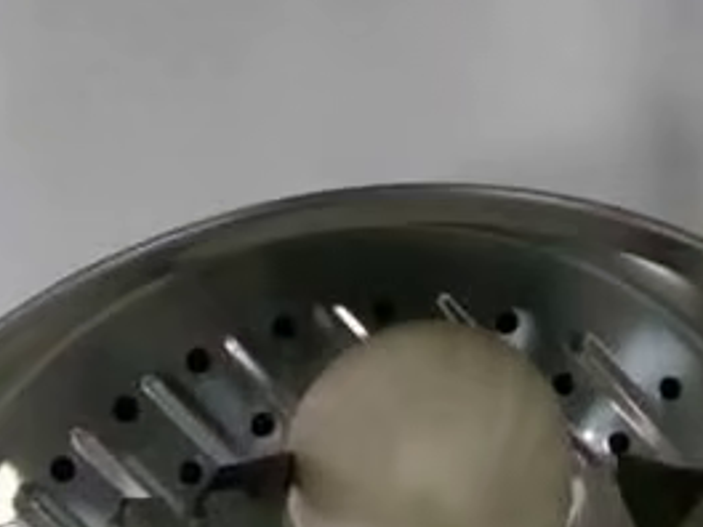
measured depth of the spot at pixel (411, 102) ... 39.0 cm
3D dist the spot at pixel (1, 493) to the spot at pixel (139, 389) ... 4.4 cm
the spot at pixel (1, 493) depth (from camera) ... 23.7 cm
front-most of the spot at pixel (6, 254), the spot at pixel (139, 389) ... the spot at pixel (139, 389)
